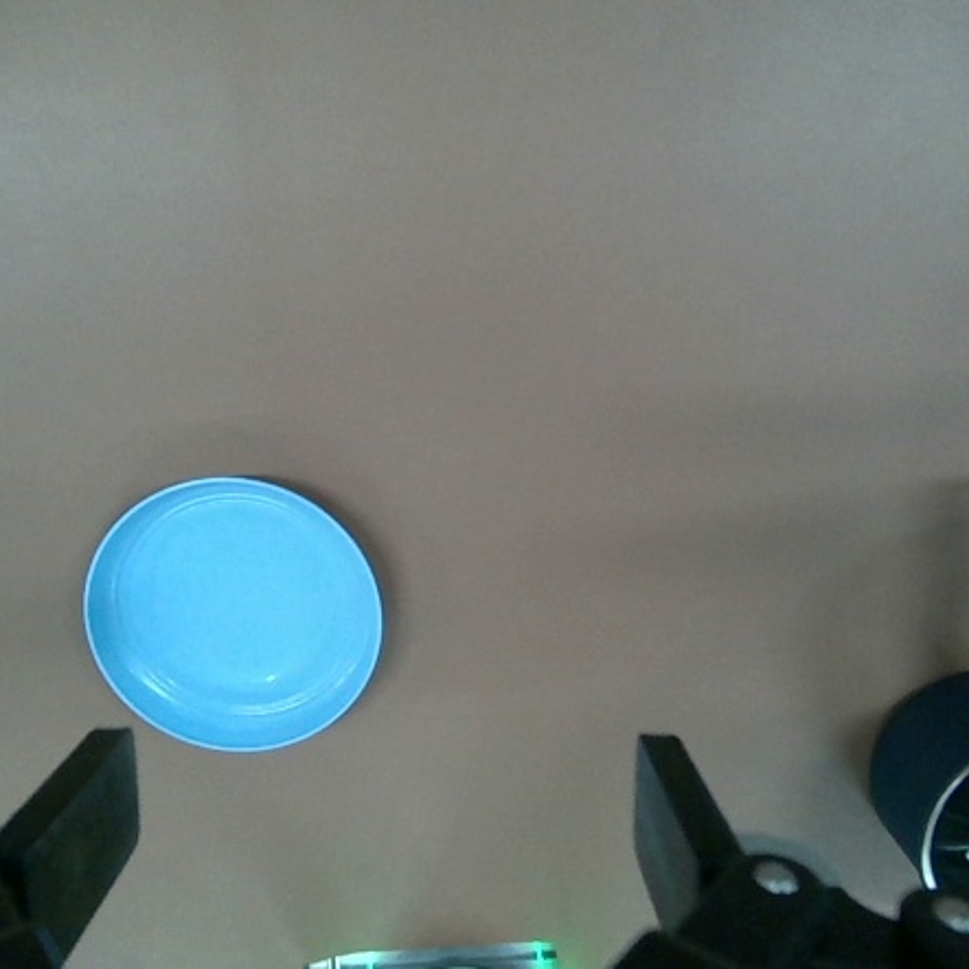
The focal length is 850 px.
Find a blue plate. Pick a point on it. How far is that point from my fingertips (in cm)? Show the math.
Where the fingertips would meet: pixel (394, 755), depth ≈ 16.4 cm
Blue plate: pixel (233, 601), depth ≈ 58.2 cm
Forward = object depth − fingertip depth = 58.2 − 16.4 = 41.8 cm
Right of the fingertips ≈ -13.8 cm
Down from the fingertips ≈ 4.7 cm
Straight-line distance = √(forward² + right² + down²) = √(41.8² + (-13.8)² + 4.7²) = 44.3 cm
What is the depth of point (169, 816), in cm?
62.6
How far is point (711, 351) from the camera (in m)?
0.551
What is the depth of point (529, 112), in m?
0.515
